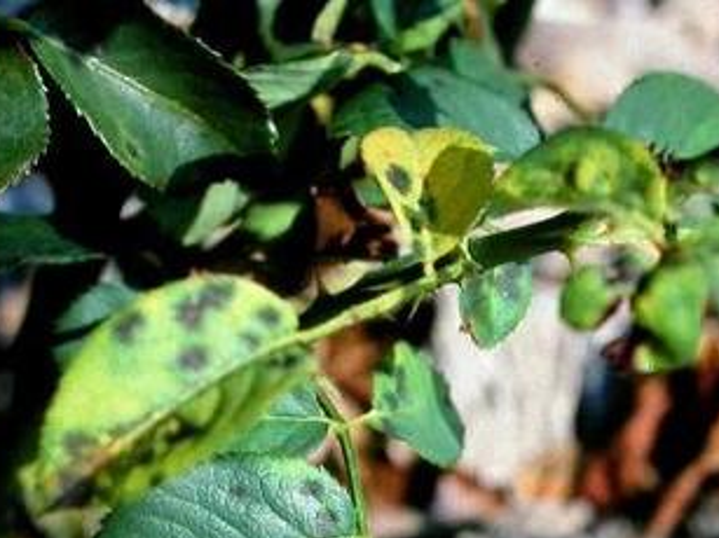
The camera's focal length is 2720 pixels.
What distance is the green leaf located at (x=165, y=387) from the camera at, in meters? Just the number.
0.331

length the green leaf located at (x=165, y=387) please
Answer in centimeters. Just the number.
3.9

